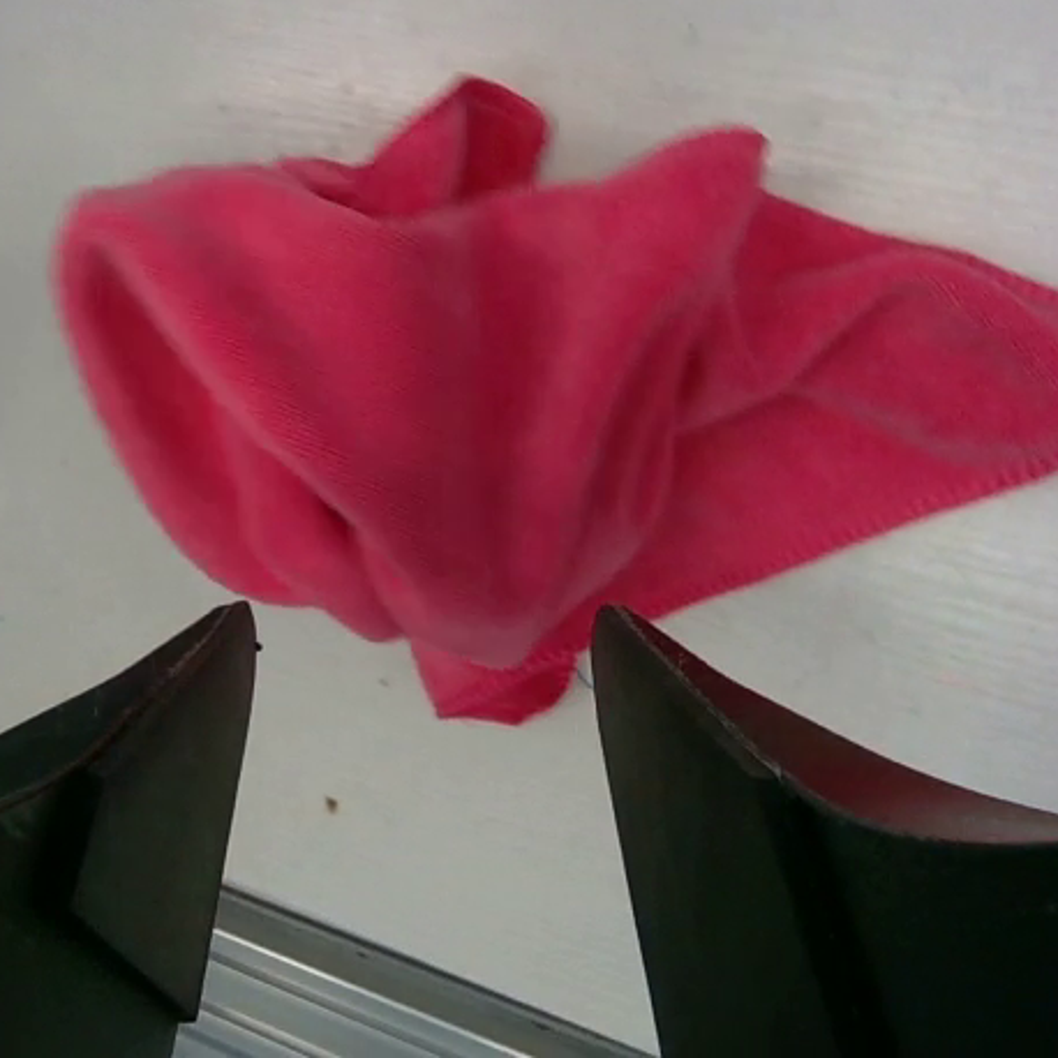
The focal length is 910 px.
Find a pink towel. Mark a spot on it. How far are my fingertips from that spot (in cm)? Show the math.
Where the fingertips would meet: pixel (421, 627), depth ≈ 14.9 cm
Pink towel: pixel (449, 400), depth ≈ 20.2 cm
Ahead = object depth − fingertip depth = 20.2 − 14.9 = 5.3 cm
Right of the fingertips ≈ 0.6 cm
Down from the fingertips ≈ -4.4 cm
Straight-line distance = √(ahead² + right² + down²) = √(5.3² + 0.6² + (-4.4)²) = 6.9 cm
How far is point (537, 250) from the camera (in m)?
0.205
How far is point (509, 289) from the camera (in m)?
0.207
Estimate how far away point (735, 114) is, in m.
0.243
